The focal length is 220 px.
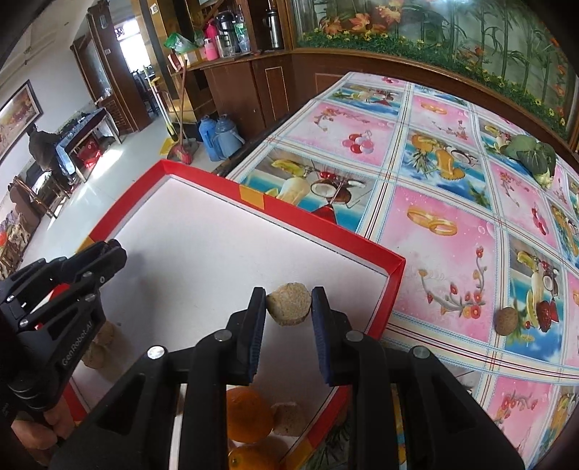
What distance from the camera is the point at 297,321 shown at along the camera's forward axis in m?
0.112

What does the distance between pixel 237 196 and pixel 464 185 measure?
249 millimetres

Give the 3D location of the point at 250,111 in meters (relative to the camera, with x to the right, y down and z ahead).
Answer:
(-0.235, -0.826, 1.275)

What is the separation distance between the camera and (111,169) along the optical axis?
204.0 centimetres

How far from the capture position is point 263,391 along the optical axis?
4.46 inches

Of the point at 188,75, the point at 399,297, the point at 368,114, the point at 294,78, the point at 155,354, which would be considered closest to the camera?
the point at 155,354

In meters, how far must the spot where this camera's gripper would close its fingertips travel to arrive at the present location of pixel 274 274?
0.031

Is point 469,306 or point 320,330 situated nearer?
point 320,330

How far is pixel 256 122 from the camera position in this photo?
1.335 metres

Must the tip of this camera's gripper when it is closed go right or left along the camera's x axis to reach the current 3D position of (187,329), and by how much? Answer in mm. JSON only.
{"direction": "left", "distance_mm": 71}

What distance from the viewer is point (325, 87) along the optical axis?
1.053 metres

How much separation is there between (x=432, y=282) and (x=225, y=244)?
0.167m

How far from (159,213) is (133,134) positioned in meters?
3.670

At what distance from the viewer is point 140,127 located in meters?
2.586

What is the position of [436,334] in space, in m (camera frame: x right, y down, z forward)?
(0.106, 0.068, 0.121)

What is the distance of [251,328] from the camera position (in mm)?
82

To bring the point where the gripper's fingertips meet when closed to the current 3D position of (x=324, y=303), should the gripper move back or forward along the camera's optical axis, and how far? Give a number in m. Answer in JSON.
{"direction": "back", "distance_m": 0.029}

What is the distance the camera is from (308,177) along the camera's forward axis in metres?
0.220

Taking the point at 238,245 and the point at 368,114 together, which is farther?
the point at 368,114

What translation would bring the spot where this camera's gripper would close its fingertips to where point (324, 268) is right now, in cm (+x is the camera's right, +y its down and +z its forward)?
(2.6, -1.5, 2.7)

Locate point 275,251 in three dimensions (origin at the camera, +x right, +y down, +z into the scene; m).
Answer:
(-0.008, 0.010, 0.167)

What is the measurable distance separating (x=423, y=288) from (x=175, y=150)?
6.720 feet

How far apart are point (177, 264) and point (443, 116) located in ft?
1.508

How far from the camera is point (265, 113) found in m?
1.264

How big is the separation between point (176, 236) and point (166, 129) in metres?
2.877

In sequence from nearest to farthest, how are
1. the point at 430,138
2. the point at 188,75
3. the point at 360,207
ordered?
the point at 360,207
the point at 430,138
the point at 188,75

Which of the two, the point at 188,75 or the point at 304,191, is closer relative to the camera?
the point at 304,191
